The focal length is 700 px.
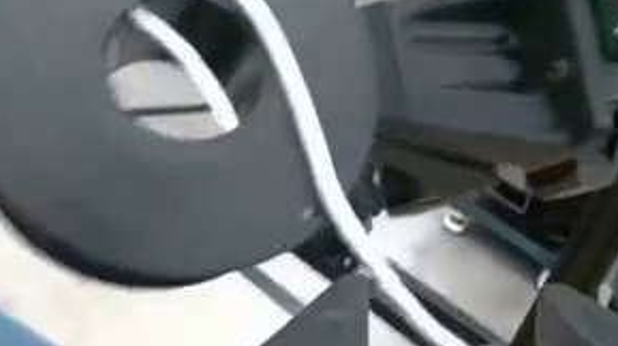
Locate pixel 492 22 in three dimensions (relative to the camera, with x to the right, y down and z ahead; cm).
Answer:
(4.4, -3.6, 16.3)

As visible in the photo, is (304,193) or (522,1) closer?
(304,193)

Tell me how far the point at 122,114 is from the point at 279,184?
0.03 meters

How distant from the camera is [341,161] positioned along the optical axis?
121 millimetres

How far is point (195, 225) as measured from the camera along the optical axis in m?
0.11

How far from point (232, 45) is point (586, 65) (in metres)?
0.08

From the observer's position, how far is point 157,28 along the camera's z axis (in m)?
0.12

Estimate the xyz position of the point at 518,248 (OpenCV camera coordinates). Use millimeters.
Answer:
(818, 295, 2620)

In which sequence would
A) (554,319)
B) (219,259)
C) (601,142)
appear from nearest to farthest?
(554,319) < (219,259) < (601,142)

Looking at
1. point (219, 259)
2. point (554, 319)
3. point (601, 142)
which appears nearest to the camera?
point (554, 319)

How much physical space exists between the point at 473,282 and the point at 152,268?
230.0cm

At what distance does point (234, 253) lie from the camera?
0.373 feet

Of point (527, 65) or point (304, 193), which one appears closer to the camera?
point (304, 193)

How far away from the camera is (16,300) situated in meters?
1.67

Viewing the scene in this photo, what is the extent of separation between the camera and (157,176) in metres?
0.11

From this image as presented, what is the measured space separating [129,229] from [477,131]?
8.0cm

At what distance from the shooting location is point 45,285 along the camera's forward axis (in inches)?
68.57

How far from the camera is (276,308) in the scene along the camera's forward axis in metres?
1.92

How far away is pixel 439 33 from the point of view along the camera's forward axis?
0.16 metres

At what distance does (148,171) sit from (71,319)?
1.67 metres

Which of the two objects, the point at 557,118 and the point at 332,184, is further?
the point at 557,118

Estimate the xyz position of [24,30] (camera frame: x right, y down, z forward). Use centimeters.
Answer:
(-4.1, -2.1, 10.7)

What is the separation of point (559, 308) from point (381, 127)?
71mm
